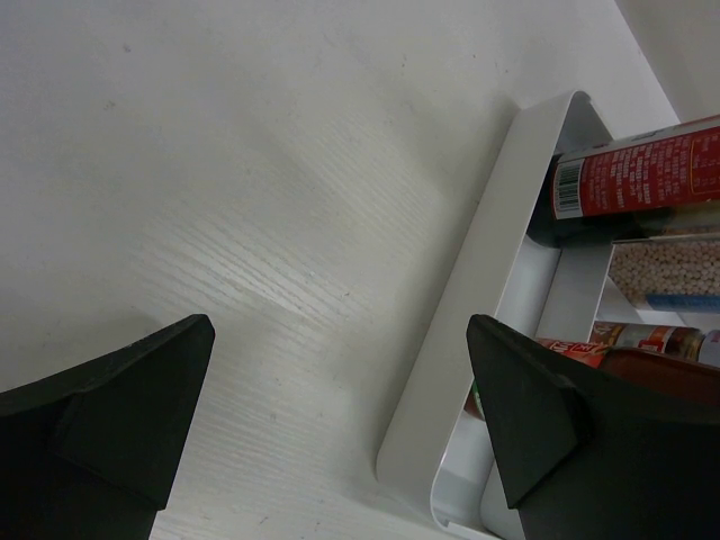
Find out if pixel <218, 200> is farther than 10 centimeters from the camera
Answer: Yes.
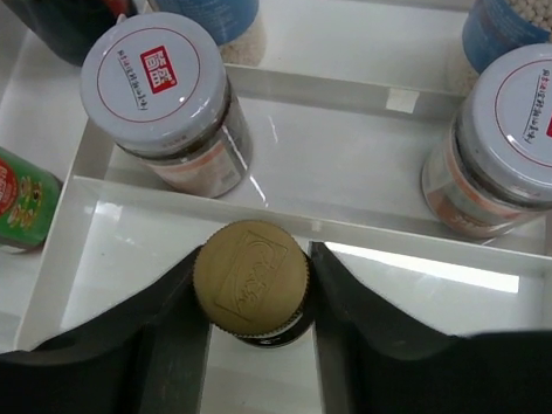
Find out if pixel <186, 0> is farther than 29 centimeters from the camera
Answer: No.
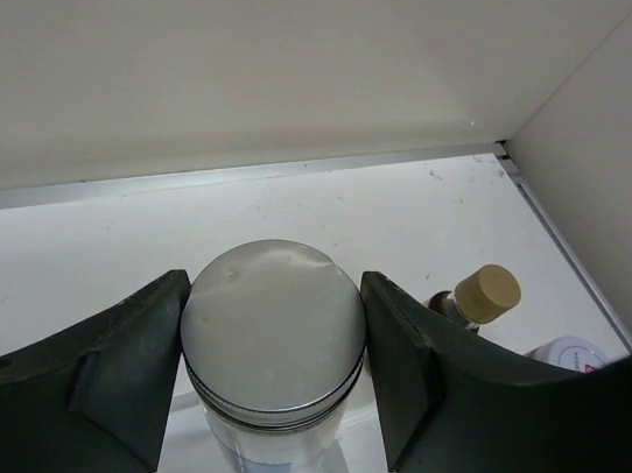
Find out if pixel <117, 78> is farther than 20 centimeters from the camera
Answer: Yes.
